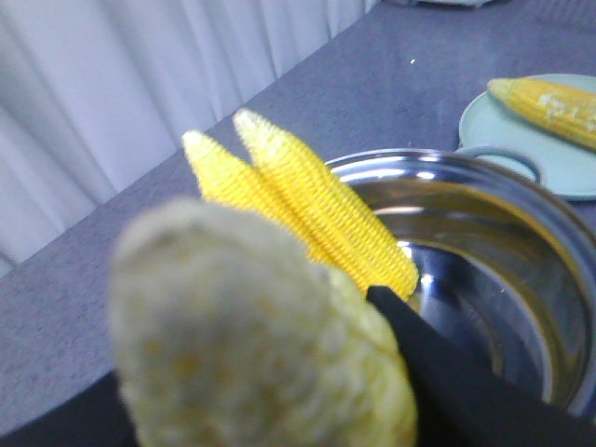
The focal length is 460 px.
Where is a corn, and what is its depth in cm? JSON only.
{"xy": [562, 109], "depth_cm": 47.9}
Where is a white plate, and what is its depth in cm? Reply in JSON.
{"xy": [565, 165], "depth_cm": 48.0}
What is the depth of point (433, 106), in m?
0.605
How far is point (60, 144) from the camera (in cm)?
54.6
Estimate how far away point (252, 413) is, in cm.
6.7
